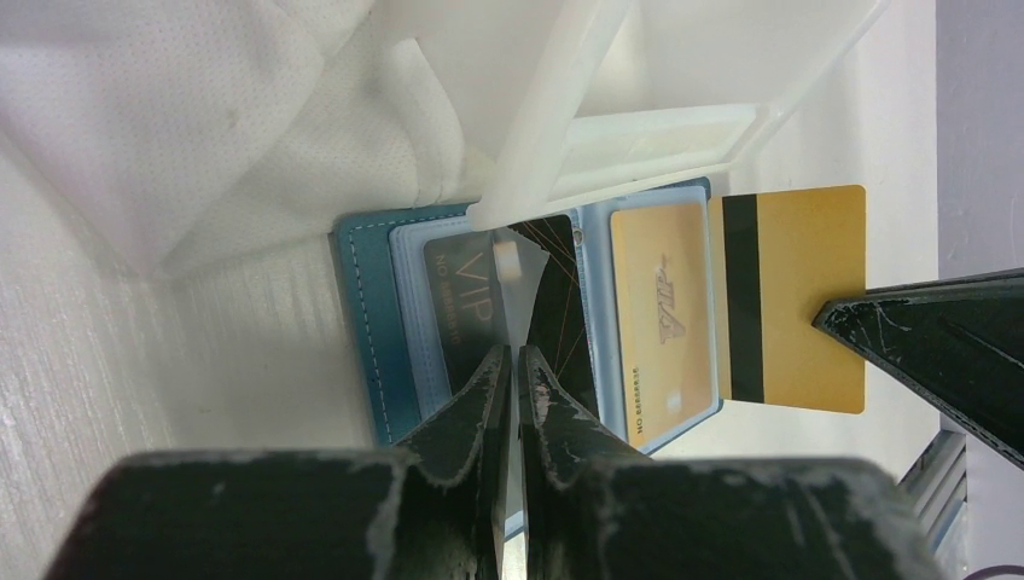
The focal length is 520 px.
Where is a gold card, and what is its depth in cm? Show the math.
Position in the image: (659, 235)
Edge pixels: (657, 206), (674, 428)
Apparent size = √((674 - 657)² + (428 - 206)²) = 223 px
Real size ≈ 8.5 cm
Distance from the camera = focal length × real size / apparent size = 520 × 8.5 / 223 = 19.8 cm
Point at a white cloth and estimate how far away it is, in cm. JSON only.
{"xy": [225, 121], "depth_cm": 10.0}
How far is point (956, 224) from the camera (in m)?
0.504
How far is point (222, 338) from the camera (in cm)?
11.5
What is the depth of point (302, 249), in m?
0.125
